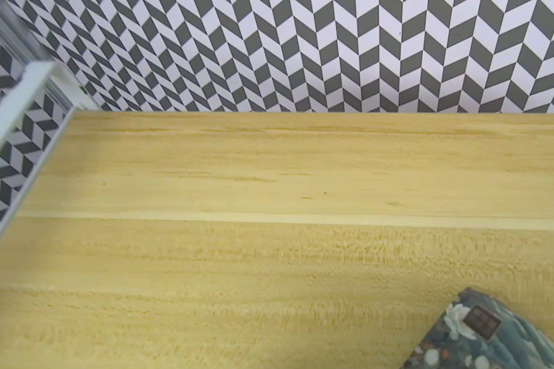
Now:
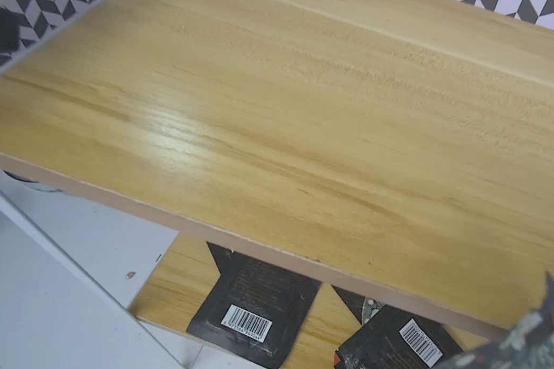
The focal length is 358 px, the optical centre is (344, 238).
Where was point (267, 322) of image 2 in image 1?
out of view
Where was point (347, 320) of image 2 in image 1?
out of view
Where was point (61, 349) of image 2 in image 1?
out of view
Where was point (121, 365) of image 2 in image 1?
out of view
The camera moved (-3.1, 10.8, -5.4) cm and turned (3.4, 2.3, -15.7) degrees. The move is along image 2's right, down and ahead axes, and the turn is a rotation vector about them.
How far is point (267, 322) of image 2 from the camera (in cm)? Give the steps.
Same point in image 1: out of view, so can't triangulate
Depth by eye ≈ 27.9 cm
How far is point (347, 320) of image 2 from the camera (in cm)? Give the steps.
Same point in image 1: out of view, so can't triangulate
Depth by eye ≈ 29.2 cm
